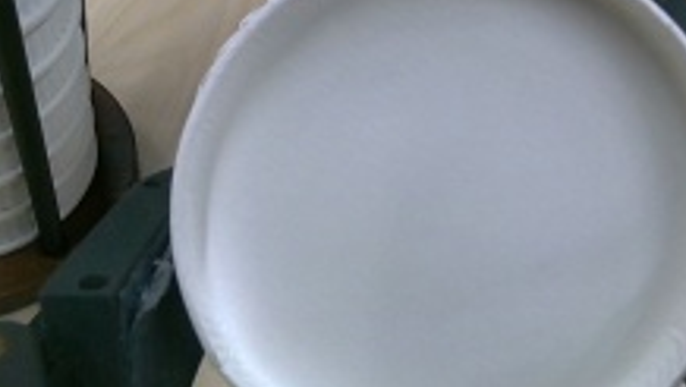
Operator: Is the spot at (335, 152) out past 3 centimeters from the camera? Return JSON.
Robot: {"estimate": true}
Operator: Which is farther out, the paper cup at (461, 202) or the spot at (14, 4)? Return JSON.
Robot: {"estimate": "spot at (14, 4)"}
Operator: Of the two, the spot at (627, 149) and the spot at (146, 86), which one is farther back? Return JSON.
Robot: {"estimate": "spot at (146, 86)"}
